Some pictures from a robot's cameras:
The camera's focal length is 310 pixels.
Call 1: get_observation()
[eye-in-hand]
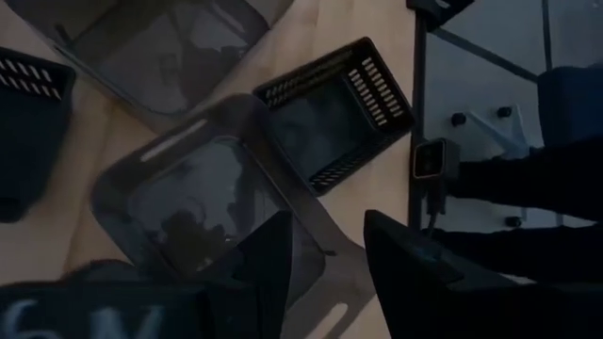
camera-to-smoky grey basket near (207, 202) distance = 286 millimeters
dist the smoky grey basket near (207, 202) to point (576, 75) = 1342 millimeters
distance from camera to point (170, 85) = 292 millimeters
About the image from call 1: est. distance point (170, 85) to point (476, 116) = 1544 millimeters
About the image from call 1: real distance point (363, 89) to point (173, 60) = 211 millimeters
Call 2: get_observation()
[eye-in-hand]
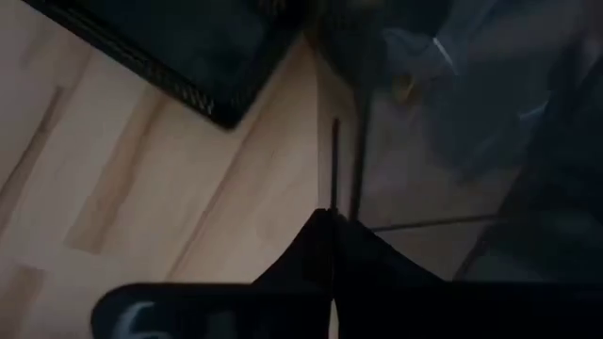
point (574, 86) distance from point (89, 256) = 515 millimeters
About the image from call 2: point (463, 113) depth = 325 millimeters
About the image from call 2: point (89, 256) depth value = 268 millimeters
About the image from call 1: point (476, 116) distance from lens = 1478 millimeters
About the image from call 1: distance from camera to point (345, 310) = 324 millimeters
